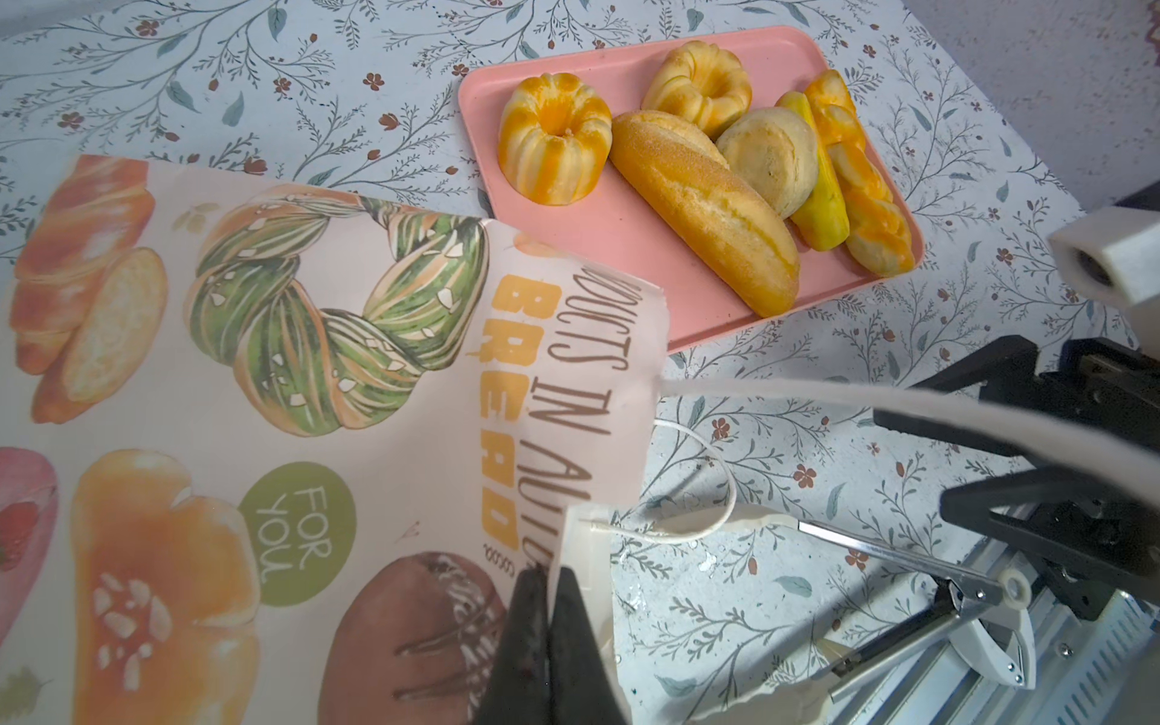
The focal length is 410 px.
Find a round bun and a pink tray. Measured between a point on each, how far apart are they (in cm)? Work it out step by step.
Round bun: at (767, 144), depth ≈ 30.6 cm
Pink tray: at (609, 228), depth ≈ 34.0 cm
Offset across the image ≈ 12.4 cm
Depth offset = 34.0 - 30.6 = 3.4 cm
Straight-line distance = sqrt(offset across the image^2 + depth offset^2) = sqrt(12.4^2 + 3.4^2) = 12.9 cm
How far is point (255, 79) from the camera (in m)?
0.33
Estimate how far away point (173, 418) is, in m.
0.13
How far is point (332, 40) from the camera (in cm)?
34.9
